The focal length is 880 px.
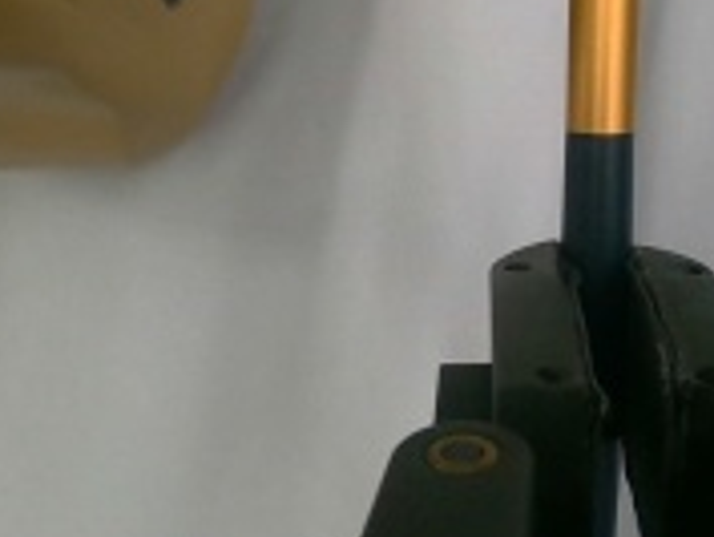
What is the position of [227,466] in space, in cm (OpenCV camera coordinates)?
(-2.1, 3.3, 14.9)

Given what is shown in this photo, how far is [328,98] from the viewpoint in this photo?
0.458 feet

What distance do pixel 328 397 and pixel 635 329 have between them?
0.218ft

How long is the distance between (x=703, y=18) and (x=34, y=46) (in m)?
0.09

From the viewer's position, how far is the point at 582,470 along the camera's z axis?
0.236 feet

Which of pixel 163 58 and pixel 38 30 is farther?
pixel 163 58

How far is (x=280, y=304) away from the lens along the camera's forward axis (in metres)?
0.14

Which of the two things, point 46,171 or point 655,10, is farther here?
point 46,171

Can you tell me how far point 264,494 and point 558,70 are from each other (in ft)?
0.27

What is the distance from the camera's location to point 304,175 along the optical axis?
5.58 inches

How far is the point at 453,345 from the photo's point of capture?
14.0cm

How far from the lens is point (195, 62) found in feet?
0.40

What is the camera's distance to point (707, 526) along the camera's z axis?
0.07 meters

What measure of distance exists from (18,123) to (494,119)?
0.07 meters

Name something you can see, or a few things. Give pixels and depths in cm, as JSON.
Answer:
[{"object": "thin brush", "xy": [603, 46], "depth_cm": 8.4}]

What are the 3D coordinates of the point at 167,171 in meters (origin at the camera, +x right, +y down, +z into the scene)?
(-0.029, -0.015, 0.146)

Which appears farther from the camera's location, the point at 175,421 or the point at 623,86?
the point at 175,421

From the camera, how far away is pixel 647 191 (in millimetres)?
131
